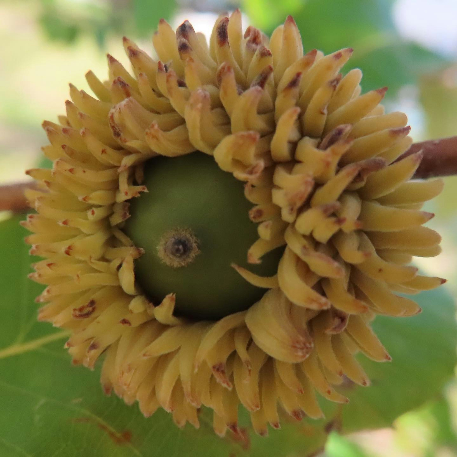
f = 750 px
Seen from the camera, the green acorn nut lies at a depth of 7.0cm.
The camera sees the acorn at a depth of 7.0cm.
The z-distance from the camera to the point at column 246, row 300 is 7.3cm.
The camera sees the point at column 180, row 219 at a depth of 7.1cm.
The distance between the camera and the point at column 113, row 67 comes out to 7.4cm.
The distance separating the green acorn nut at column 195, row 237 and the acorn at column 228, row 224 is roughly 0.3cm.
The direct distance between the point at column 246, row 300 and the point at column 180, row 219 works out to 1.0cm.
